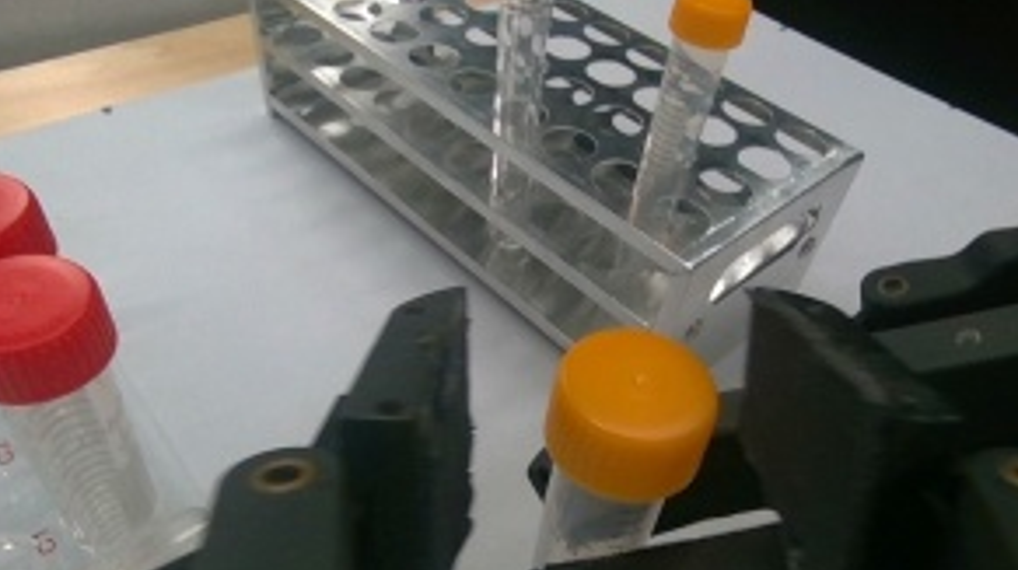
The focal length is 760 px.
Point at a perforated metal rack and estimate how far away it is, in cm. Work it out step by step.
Pixel: (376, 5)
Endpoints: (253, 3), (784, 285)
Size in pixels = sqrt((784 - 253)**2 + (285 - 3)**2) = 601 px
True size ~ 25.3 cm
Depth = focal length * true size / size in pixels = 760 * 25.3 / 601 = 32.0 cm
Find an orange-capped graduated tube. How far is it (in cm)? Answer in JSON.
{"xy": [631, 407], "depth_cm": 9.3}
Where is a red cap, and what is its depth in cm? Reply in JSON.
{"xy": [22, 323], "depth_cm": 10.3}
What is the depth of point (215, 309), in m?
0.279
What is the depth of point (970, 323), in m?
0.118
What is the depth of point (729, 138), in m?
0.258
